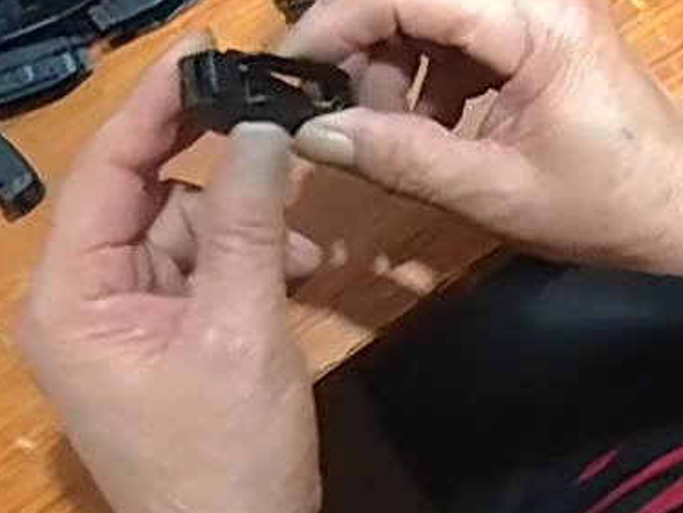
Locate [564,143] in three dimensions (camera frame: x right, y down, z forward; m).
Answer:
(0.059, -0.030, 0.267)

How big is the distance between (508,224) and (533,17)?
0.184 feet

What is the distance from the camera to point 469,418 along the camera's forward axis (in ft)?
1.609

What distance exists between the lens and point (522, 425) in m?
0.479

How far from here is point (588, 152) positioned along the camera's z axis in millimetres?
268

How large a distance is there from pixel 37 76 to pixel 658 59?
0.242 meters

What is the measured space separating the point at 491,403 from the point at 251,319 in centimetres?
24.4

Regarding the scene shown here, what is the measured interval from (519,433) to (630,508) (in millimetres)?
108

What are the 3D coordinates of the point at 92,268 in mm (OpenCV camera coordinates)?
(-62, 2, 271)

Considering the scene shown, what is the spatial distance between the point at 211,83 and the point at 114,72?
15.7 cm

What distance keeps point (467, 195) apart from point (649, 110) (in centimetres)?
5.4

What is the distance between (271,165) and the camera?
271mm

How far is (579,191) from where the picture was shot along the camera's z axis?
0.892ft

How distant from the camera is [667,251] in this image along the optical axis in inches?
11.20

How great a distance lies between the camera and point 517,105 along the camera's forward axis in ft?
0.895

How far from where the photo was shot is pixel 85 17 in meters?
0.406

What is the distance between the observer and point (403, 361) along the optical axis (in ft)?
1.646

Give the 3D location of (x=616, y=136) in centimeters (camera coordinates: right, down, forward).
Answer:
(7.3, -3.1, 26.6)
